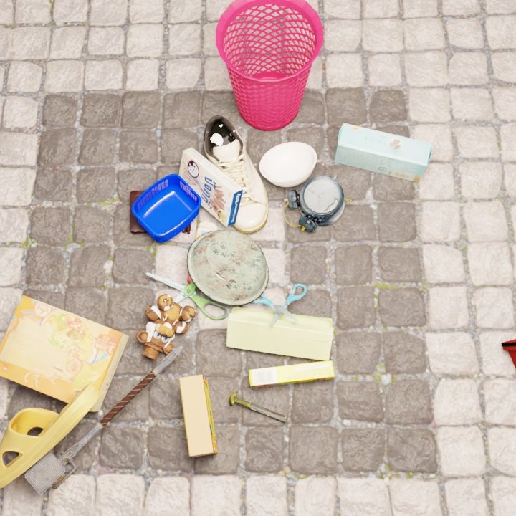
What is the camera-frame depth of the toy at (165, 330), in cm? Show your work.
Edges: (173, 299), (142, 355)
True size across the view: about 11.4 cm
Apparent size = sqrt((173 - 142)^2 + (355 - 299)^2) = 64 px
Focal length: about 660 px
Distance from the camera = focal length * true size / apparent size = 660 * 11.4 / 64 = 117.6 cm
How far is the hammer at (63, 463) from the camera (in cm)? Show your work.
Edges: (29, 483), (182, 349)
True size across the view: about 34.6 cm
Apparent size = sqrt((182 - 29)^2 + (483 - 349)^2) = 203 px
Distance from the camera = focal length * true size / apparent size = 660 * 34.6 / 203 = 112.5 cm
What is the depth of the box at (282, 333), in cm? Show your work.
Edges: (226, 327), (333, 340)
True size across the view: about 19.1 cm
Apparent size = sqrt((333 - 226)^2 + (340 - 327)^2) = 108 px
Distance from the camera = focal length * true size / apparent size = 660 * 19.1 / 108 = 116.7 cm
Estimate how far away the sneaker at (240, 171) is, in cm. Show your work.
Edges: (212, 116), (259, 229)
True size across the view: about 23.1 cm
Apparent size = sqrt((259 - 212)^2 + (229 - 116)^2) = 122 px
Distance from the camera = focal length * true size / apparent size = 660 * 23.1 / 122 = 125.0 cm
